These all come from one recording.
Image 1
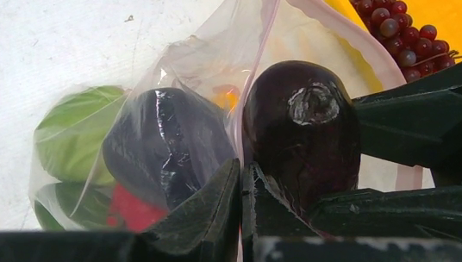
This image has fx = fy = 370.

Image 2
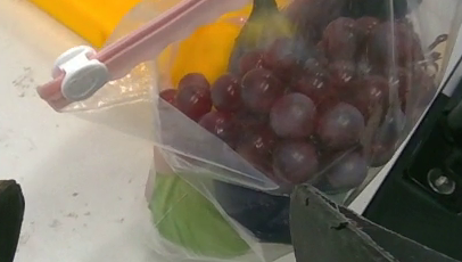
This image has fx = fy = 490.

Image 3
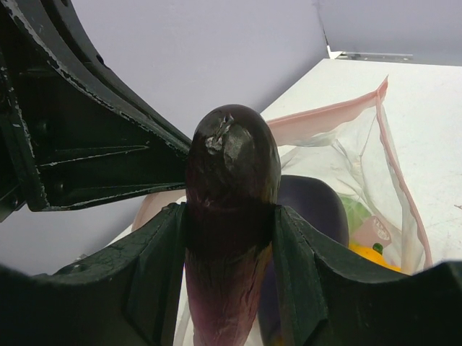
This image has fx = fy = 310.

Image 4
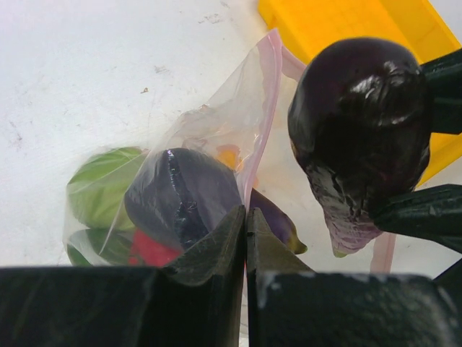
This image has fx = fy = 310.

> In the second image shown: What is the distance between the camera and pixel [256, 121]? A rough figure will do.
It's about 22 cm away.
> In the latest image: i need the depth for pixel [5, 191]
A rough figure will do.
Maybe 38 cm.
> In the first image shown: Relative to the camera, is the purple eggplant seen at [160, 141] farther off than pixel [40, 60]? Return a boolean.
False
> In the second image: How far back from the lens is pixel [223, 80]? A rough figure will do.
23 cm or so.
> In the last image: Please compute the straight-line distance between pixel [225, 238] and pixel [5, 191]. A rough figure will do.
Looks like 38 cm.
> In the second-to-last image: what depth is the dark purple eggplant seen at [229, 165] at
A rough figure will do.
It's roughly 12 cm from the lens.
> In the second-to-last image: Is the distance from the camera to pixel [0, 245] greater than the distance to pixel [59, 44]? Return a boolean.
True
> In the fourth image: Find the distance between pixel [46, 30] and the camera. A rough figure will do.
It's 44 cm away.
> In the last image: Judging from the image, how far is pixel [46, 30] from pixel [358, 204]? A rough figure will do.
Looks like 49 cm.
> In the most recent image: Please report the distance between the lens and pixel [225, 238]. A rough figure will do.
I'd say 10 cm.
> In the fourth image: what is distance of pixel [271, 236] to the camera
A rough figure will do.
Its depth is about 10 cm.
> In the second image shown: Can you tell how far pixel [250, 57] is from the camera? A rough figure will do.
Depth: 22 cm.
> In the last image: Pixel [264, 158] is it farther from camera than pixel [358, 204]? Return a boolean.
True
